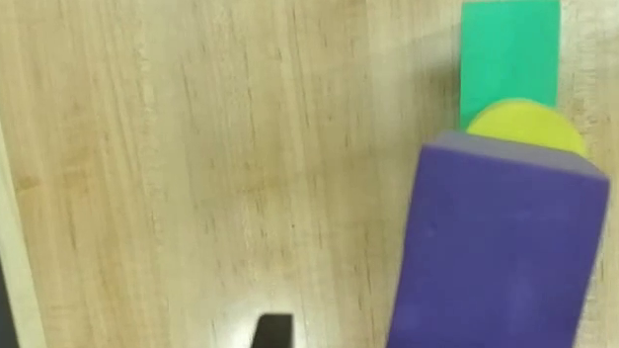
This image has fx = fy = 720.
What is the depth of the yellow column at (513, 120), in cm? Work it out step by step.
True size ≈ 3.0 cm
Endpoints: (478, 113), (580, 134)
Size in the image = √((580 − 478)² + (134 − 113)²) = 104 px
Distance from the camera = focal length × true size / size in the image = 720 × 3.0 / 104 = 20.8 cm
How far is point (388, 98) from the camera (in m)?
0.36
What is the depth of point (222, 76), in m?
0.38
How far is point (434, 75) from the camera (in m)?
0.36
